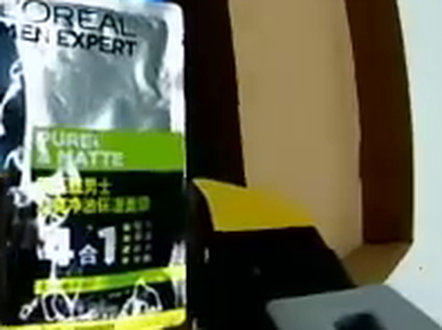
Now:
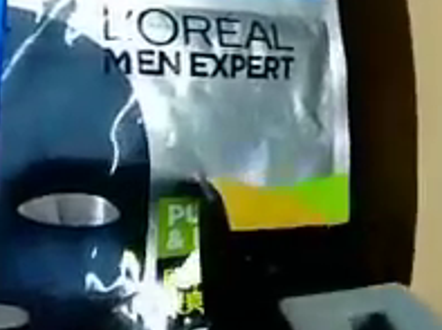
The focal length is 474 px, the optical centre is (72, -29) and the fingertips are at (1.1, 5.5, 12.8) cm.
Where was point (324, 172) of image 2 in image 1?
[162, 128]
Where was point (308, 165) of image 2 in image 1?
[148, 120]
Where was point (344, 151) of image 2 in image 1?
[180, 115]
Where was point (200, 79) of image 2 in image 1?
[64, 48]
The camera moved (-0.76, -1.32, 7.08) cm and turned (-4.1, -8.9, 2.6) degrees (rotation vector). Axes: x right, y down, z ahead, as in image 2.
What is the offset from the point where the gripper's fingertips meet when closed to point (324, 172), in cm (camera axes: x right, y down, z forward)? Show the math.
Same point in image 1: (162, 128)
Lens distortion: too large to triangulate
Estimated depth ≈ 13.5 cm
Right of the camera ≈ 8.6 cm
Down from the camera ≈ 6.9 cm
From the fingertips = (right, down, depth) - fingertips = (8.6, 6.9, 13.5) - (1.1, 5.5, 12.8) = (7.5, 1.4, 0.7) cm
Is that point where the fingertips would close? no
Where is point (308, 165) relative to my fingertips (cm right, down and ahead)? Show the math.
Same point in image 1: (148, 120)
Lens distortion: too large to triangulate
Estimated depth ≈ 13.4 cm
Right of the camera ≈ 7.8 cm
Down from the camera ≈ 6.4 cm
From the fingertips = (right, down, depth) - fingertips = (7.8, 6.4, 13.4) - (1.1, 5.5, 12.8) = (6.7, 0.9, 0.6) cm
Is that point where the fingertips would close? no
